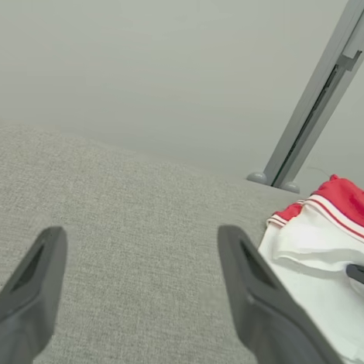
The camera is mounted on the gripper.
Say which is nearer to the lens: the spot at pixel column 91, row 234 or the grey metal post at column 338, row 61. That's the spot at pixel column 91, row 234.
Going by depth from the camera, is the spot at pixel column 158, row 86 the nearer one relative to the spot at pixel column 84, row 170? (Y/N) N
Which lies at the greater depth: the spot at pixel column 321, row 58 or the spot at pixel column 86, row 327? Looks like the spot at pixel column 321, row 58.
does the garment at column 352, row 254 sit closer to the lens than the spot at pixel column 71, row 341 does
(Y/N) N
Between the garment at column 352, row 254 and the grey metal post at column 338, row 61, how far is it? Somewhere around 0.484 m.
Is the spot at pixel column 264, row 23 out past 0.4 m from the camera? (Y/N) Y
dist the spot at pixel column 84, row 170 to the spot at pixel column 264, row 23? 0.452 m
